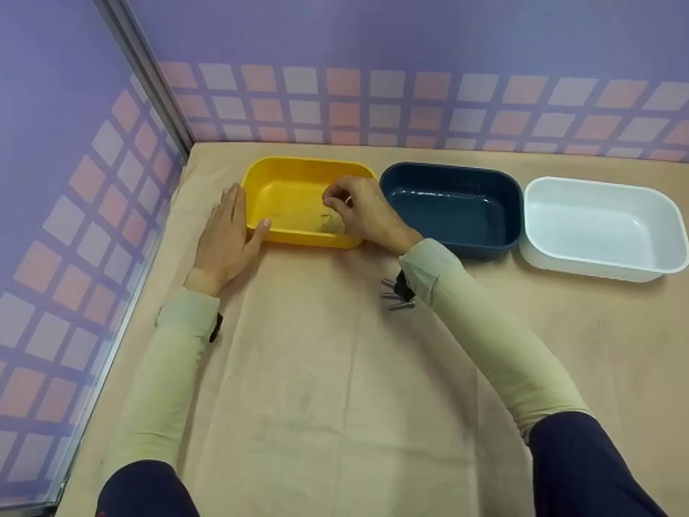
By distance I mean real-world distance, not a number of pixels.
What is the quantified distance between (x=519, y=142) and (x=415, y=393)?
52.6 centimetres

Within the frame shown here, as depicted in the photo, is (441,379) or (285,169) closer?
(441,379)

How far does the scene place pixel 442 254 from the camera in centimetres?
49.2

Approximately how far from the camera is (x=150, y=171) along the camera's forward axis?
733 mm

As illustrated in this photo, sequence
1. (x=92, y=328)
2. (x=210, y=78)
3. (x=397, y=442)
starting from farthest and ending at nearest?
(x=210, y=78)
(x=92, y=328)
(x=397, y=442)

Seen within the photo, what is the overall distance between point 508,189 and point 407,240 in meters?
0.32

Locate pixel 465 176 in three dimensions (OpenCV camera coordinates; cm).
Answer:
(23.7, -16.0, 74.5)

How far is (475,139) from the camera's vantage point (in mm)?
755

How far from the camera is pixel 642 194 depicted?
642mm

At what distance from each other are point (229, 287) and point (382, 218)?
12.06 inches

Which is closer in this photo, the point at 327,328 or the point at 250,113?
the point at 327,328

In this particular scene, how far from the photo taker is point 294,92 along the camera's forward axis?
71.2 centimetres

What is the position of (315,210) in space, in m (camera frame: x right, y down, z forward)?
(-0.056, -0.091, 0.728)

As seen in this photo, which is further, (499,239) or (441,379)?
(499,239)

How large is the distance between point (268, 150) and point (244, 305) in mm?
366

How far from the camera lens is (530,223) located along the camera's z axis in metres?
0.63

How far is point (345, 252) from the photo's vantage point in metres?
0.68

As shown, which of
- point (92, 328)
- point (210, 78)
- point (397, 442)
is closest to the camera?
point (397, 442)

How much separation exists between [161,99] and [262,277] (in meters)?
0.40

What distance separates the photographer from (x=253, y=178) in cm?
74.4

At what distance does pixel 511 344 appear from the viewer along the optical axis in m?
0.42

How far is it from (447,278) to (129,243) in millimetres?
571

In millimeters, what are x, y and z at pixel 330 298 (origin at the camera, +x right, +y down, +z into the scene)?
(-25, 69, 642)
